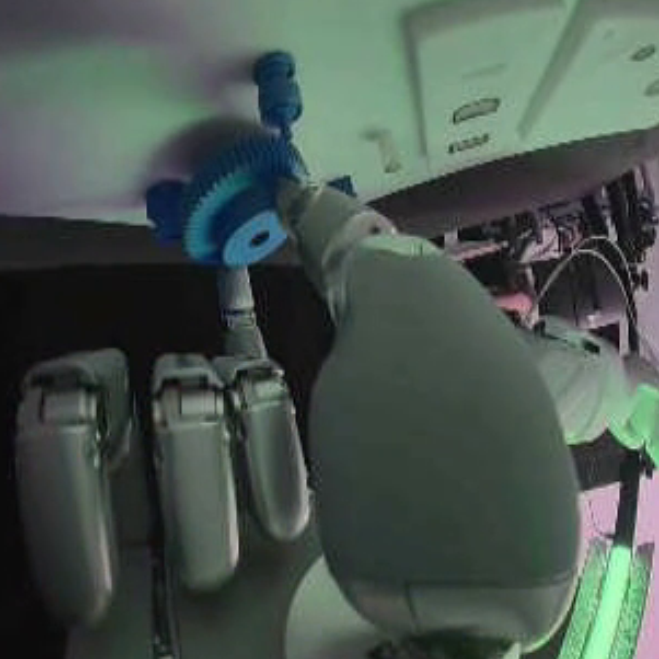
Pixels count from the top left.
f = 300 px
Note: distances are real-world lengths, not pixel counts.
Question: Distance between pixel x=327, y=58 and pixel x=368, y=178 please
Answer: It comes to 4.5 in.

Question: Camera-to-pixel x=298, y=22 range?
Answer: Around 2.5 in.

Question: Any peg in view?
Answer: yes

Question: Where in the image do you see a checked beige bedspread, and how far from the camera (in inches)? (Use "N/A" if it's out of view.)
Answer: N/A

